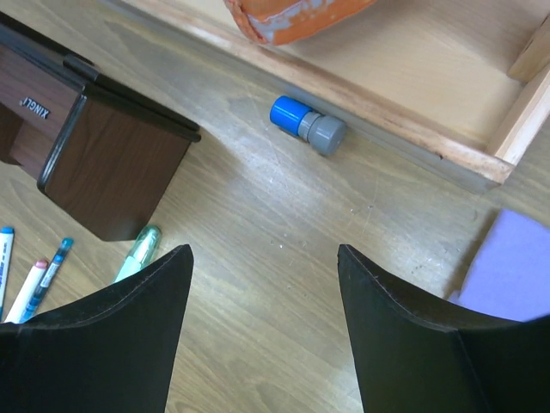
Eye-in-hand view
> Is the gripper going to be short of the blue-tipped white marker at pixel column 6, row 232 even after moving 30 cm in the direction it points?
no
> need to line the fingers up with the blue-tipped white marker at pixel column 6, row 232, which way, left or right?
left
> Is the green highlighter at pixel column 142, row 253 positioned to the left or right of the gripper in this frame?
left
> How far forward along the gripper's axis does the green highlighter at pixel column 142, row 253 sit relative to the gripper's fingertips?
about 10.4 cm
